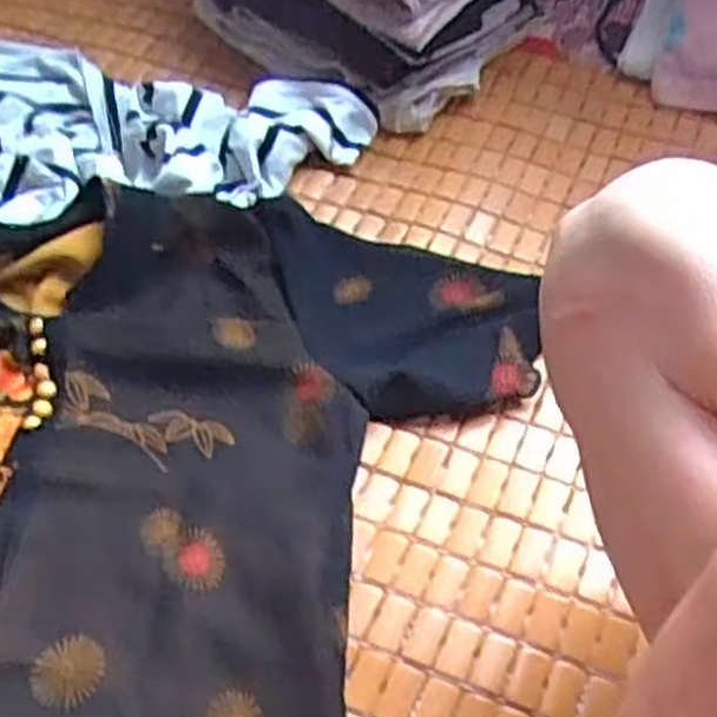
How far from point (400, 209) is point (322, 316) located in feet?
0.428

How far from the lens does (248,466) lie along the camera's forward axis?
0.611 metres

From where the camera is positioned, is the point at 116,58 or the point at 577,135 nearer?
the point at 577,135

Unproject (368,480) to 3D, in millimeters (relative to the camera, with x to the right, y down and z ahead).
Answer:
(7, 77, 612)

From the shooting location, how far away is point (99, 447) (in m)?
0.628

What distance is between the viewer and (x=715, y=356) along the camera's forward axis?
37.5 cm

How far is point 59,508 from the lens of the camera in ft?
1.986

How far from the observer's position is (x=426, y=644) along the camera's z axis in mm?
547

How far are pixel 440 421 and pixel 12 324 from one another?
1.021 feet

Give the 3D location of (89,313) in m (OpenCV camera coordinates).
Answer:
(-0.195, -0.033, 0.693)

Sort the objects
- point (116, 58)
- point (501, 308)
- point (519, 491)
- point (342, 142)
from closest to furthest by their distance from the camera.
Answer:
point (519, 491) < point (501, 308) < point (342, 142) < point (116, 58)

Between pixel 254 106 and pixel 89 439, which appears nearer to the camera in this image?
pixel 89 439

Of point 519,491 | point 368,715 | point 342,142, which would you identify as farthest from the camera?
point 342,142

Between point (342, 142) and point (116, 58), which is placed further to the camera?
point (116, 58)

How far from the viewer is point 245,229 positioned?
73.2cm

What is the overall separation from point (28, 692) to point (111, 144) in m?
0.448

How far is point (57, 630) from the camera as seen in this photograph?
55.6cm

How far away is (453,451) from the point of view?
623 millimetres

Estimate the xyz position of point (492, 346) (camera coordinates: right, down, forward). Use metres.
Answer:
(0.094, -0.009, 0.661)

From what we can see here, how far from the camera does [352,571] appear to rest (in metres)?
0.575

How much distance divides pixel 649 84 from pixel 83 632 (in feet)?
2.092

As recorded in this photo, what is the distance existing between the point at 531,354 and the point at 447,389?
7.0cm

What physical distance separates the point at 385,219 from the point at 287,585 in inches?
12.54
